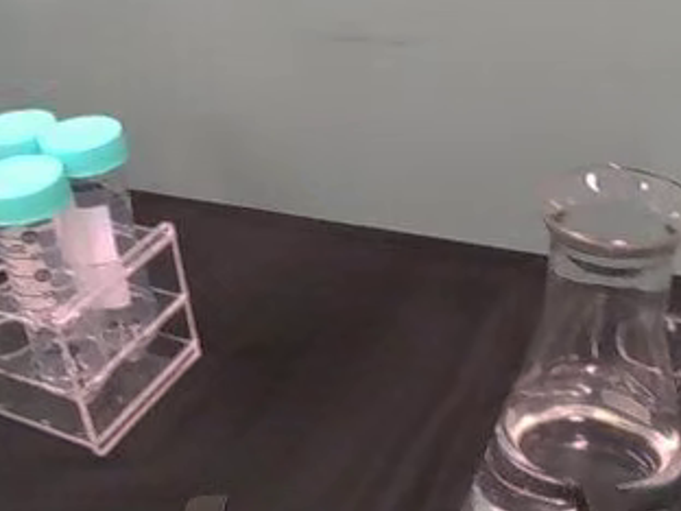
Input: Farther one, point 378,175 or the flask near 590,448? Tell me briefly.
Output: Point 378,175, it's more distant.
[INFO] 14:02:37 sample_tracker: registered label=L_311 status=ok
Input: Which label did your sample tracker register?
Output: The sample tracker registered the label L_311.
Input: Which of point 529,280 or point 555,173 is the shorter distance from the camera? Tell me briefly.
Output: Closer: point 529,280
Input: distance from point 92,418 to the flask near 590,448? A rough figure will do. Tell me briefly.
Output: About 9 inches apart.
Input: Need depth of point 92,418 from the camera. A rough figure will do. Tell me briefly.
Output: Point 92,418 sits about 15 inches away.
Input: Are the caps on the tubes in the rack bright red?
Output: No, they're turquoise.
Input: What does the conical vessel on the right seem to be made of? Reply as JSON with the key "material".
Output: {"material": "glass"}
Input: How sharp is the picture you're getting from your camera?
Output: It's somewhat soft and blurry, with fine details such as the tube markings hard to make out.
